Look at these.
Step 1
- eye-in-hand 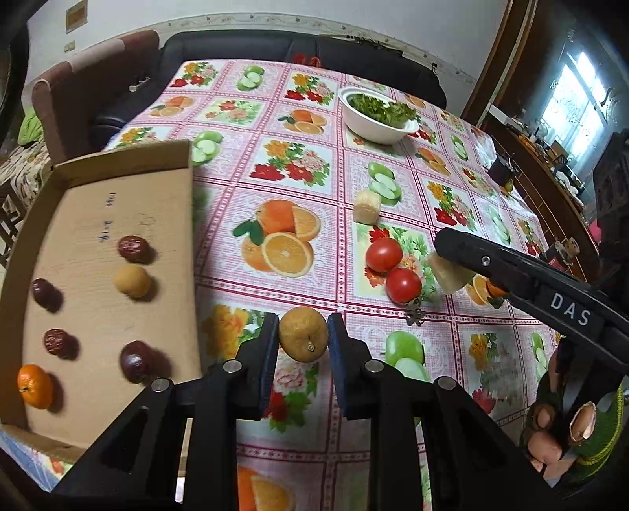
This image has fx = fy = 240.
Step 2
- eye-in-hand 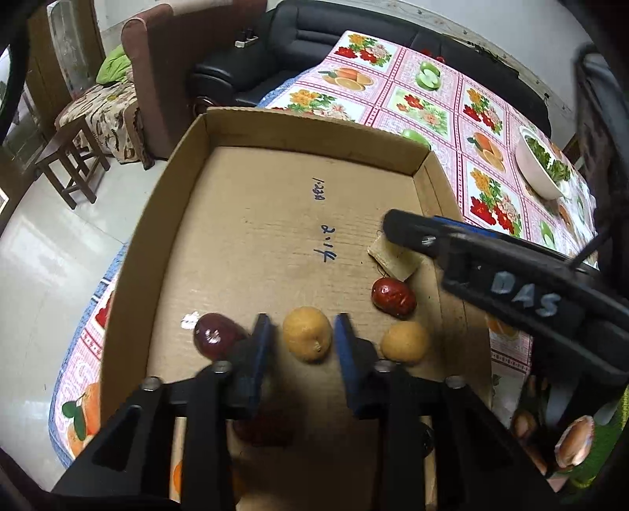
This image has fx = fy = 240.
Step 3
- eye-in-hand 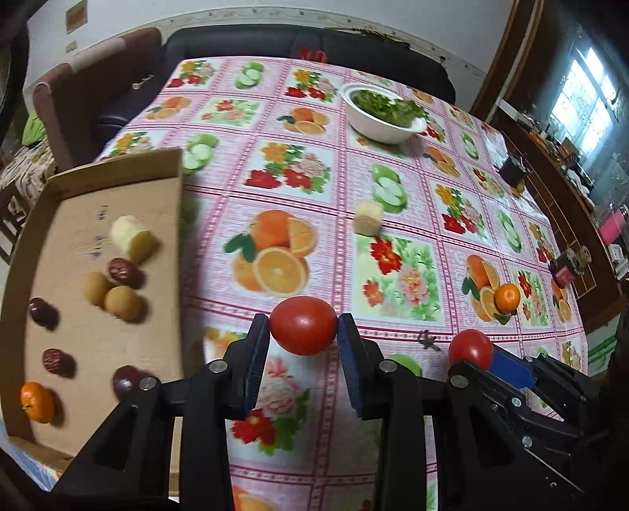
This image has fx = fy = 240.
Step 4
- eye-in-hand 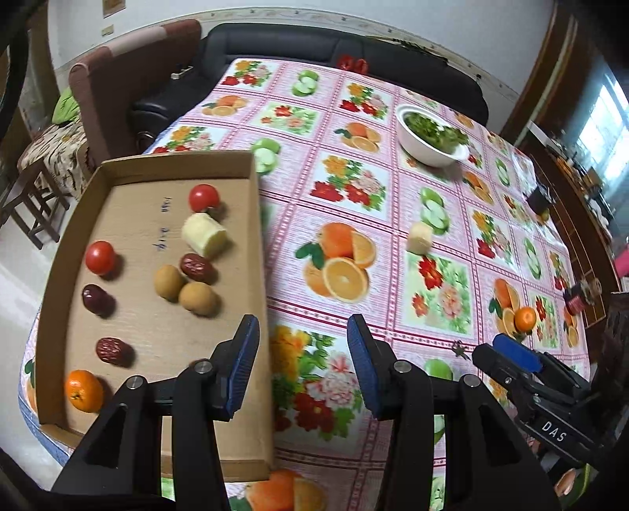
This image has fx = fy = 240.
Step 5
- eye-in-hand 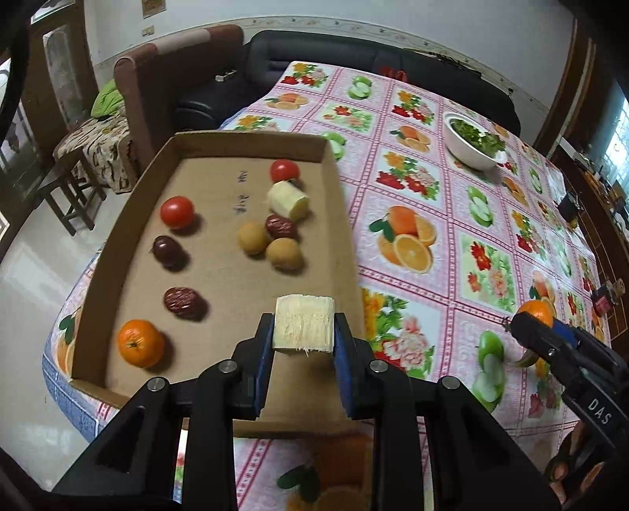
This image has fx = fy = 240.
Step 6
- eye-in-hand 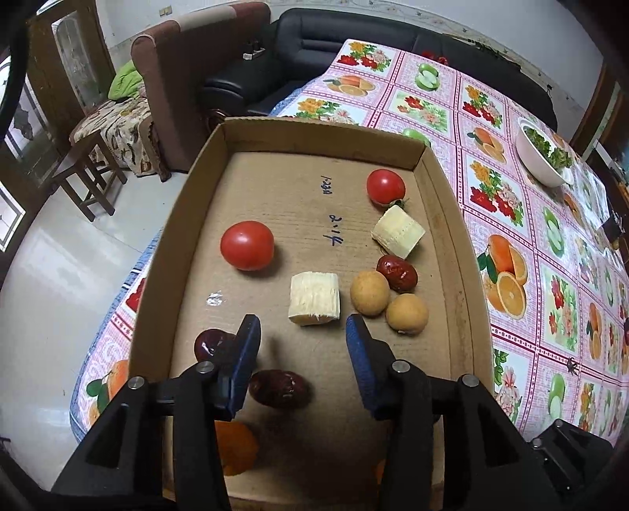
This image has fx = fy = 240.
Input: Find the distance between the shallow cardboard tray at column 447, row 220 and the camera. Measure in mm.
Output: Roughly 170mm
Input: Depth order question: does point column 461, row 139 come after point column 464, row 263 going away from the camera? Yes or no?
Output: Yes
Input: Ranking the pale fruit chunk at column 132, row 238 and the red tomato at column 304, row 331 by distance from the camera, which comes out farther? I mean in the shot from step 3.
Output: The pale fruit chunk
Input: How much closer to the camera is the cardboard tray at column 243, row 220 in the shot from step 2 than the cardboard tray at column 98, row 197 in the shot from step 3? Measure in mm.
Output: 43mm
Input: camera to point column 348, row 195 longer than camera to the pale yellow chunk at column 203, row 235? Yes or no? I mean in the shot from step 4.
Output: Yes
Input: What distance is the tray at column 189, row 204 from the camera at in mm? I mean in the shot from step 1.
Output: Roughly 178mm
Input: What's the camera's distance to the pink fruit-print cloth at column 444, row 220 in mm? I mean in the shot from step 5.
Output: Roughly 267mm
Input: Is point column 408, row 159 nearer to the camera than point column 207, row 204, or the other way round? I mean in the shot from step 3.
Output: Point column 207, row 204
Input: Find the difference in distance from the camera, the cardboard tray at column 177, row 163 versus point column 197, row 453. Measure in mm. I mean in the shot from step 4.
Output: Roughly 199mm
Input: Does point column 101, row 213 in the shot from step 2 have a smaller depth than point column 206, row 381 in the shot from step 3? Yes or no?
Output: No
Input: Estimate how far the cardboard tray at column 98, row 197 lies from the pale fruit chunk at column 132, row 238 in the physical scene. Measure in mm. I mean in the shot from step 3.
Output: Roughly 126mm
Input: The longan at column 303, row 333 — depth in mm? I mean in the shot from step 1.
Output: Roughly 108mm
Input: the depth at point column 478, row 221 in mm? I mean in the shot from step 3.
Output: Roughly 289mm
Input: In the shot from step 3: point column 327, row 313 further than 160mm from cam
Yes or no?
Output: No
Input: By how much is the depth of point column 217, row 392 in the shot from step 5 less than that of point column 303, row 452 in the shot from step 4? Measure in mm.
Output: 79mm
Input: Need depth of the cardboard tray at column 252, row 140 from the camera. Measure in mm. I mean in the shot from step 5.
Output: Roughly 273mm
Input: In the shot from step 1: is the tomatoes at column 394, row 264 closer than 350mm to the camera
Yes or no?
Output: Yes
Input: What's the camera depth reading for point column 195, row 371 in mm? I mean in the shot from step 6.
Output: Roughly 72mm
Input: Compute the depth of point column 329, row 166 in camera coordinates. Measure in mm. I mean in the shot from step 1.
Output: Roughly 300mm
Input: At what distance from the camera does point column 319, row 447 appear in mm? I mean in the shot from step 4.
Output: Roughly 146mm
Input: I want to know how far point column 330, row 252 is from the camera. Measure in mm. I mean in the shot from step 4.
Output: Roughly 241mm
